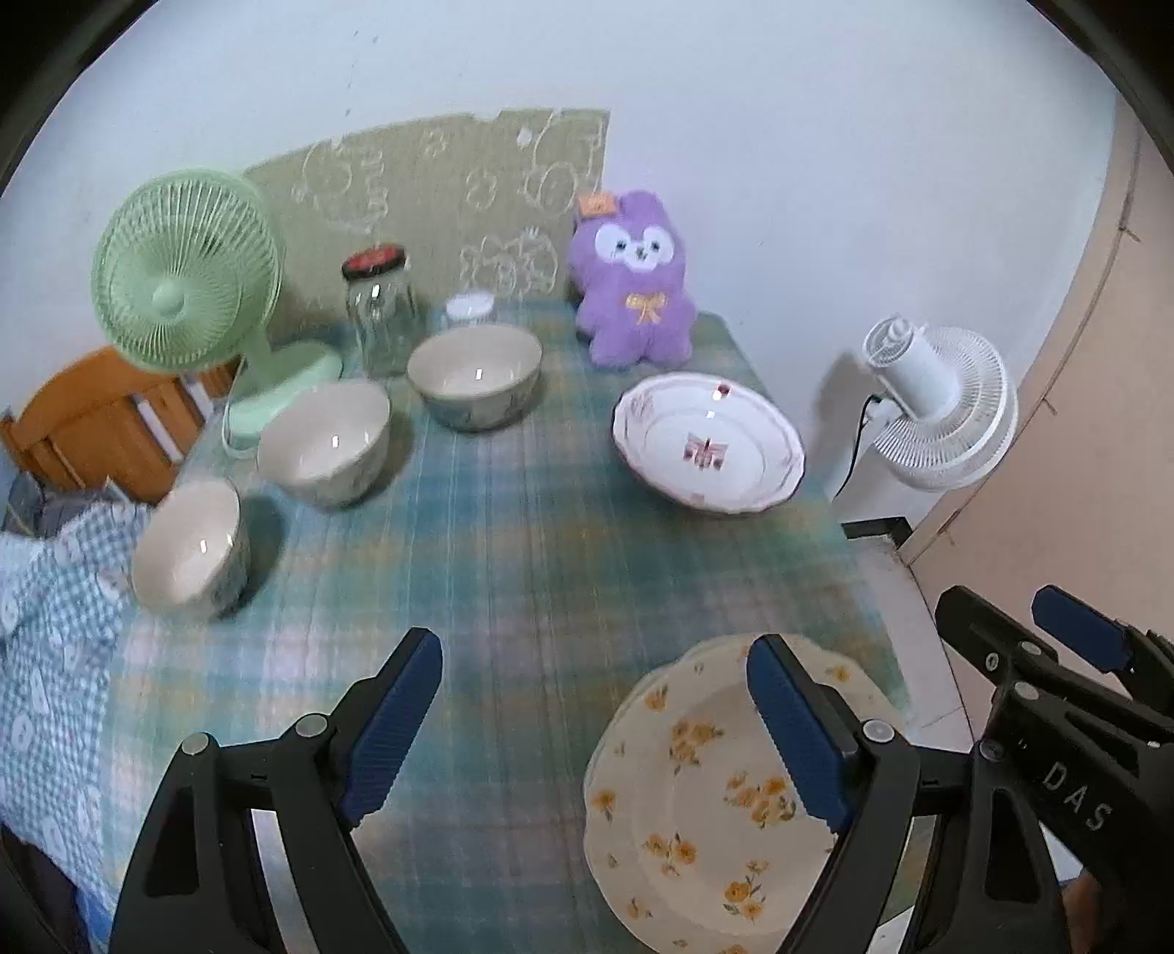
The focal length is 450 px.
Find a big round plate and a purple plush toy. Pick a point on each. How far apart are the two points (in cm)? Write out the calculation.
Big round plate: at (703, 439), depth ≈ 41.7 cm
Purple plush toy: at (625, 256), depth ≈ 43.1 cm
Offset across the image ≈ 21.8 cm
Depth offset = 43.1 − 41.7 = 1.4 cm
Total distance = √(offset across the image² + depth offset²) = √(21.8² + 1.4²) = 21.8 cm
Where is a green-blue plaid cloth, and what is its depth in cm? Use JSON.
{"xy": [556, 581], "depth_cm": 32.5}
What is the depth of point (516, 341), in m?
0.409
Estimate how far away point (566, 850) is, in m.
0.212
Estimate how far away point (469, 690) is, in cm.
27.2
